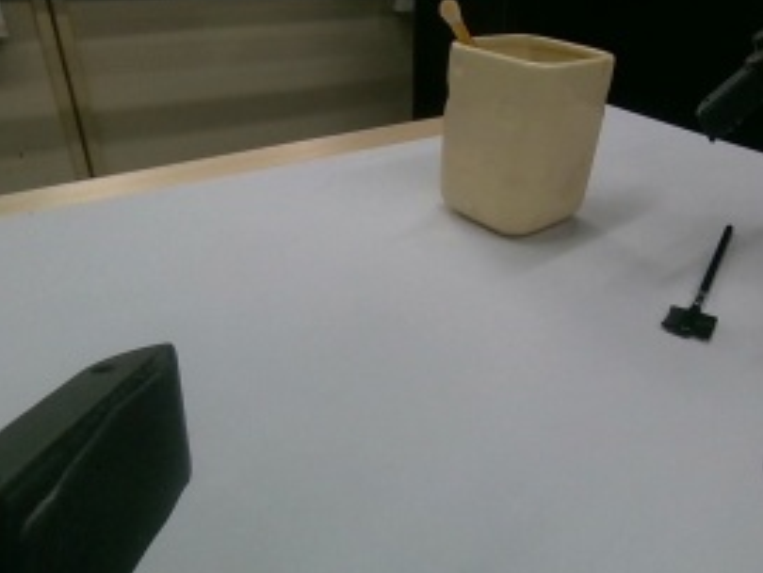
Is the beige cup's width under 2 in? nope
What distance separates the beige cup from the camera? around 13.6 in
